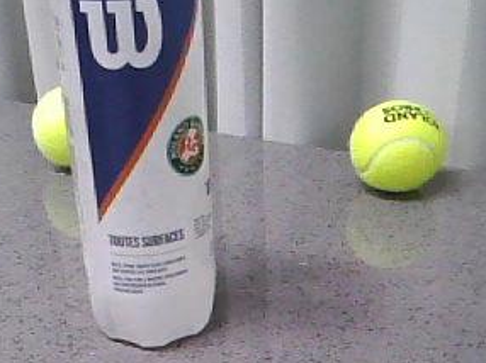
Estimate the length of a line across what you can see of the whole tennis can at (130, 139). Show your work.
Physical size ≈ 6.7 cm
Edge pixels: (73, 143), (206, 134)
Size in pixels = √((206 − 73)² + (143 − 134)²) = 133 px
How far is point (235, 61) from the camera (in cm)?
73.4
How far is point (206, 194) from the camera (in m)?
0.440
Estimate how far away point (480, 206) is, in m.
0.606
